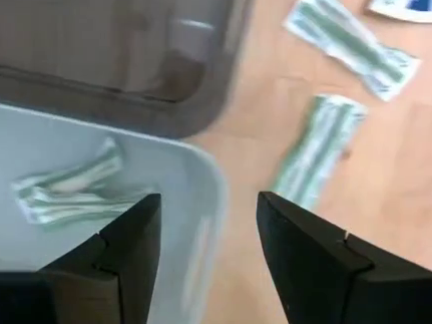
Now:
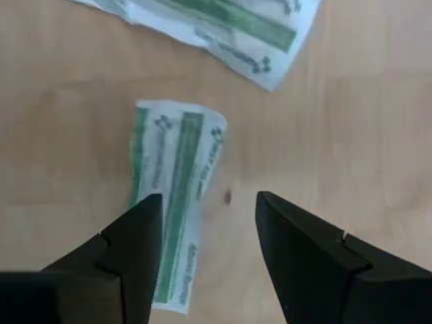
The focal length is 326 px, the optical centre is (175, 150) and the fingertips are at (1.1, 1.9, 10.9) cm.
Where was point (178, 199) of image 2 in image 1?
[324, 146]
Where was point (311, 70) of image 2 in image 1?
[407, 96]
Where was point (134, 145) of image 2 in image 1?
[310, 115]
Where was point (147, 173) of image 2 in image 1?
[314, 130]
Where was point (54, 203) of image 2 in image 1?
[255, 138]
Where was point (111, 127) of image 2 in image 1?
[301, 103]
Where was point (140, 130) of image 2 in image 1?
[316, 108]
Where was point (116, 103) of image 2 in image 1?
[309, 91]
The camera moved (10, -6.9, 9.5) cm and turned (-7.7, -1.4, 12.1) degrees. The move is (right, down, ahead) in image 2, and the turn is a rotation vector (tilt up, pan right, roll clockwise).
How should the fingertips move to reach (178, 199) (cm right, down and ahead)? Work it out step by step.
In image 1: (324, 146)
Lens distortion: small
With the camera's turn undone = (324, 146) rotated by (7.7, 1.4, -12.1) degrees = (327, 69)
Parallax in x = 327 - 178 = 149 px
Pixels from centre = 327 - 175 = 152 px
Depth = (focal length × move right - pixels from centre × move ahead) / parallax = (326 × 10 - 152 × 9.5) / 149 = (3260 - 1444) / 149 = 1816 / 149 = 12.2 cm
Right of the camera = (x - centre x) × depth / focal length = (178 - 175) × 12.2 / 326 = 0.1 cm
Down from the camera = (y - centre y) × depth / focal length = (199 - 150) × 12.2 / 326 = 1.8 cm
From the fingertips = (right, down, depth) - fingertips = (0.1, 1.8, 12.2) - (1.1, 1.9, 10.9) = (-1.0, -0.1, 1.3) cm
Between the fingers? maybe
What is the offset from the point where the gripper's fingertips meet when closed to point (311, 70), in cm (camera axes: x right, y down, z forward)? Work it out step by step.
In image 1: (407, 96)
Lens distortion: small
With the camera's turn undone = (407, 96) rotated by (7.7, 1.4, -12.1) degrees = (407, -4)
Parallax in x = 407 - 311 = 96 px
Pixels from centre = 407 - 175 = 232 px
Depth = (focal length × move right - pixels from centre × move ahead) / parallax = (326 × 10 - 232 × 9.5) / 96 = (3260 - 2204) / 96 = 1056 / 96 = 11.0 cm
Right of the camera = (x - centre x) × depth / focal length = (311 - 175) × 11.0 / 326 = 4.6 cm
Down from the camera = (y - centre y) × depth / focal length = (70 - 150) × 11.0 / 326 = -2.7 cm
From the fingertips = (right, down, depth) - fingertips = (4.6, -2.7, 11.0) - (1.1, 1.9, 10.9) = (3.5, -4.6, 0.1) cm
Between the fingers? no
